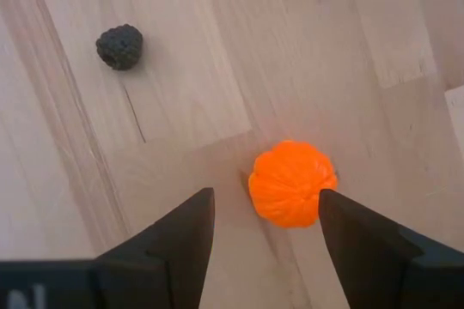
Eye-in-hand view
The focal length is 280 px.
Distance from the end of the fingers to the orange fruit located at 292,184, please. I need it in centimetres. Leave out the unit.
4.5
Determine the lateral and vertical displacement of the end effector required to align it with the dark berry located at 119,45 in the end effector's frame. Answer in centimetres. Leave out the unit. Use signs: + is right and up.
(-8.0, 5.7)
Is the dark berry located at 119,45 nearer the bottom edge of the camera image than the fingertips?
no
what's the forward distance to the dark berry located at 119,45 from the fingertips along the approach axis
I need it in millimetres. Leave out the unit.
67
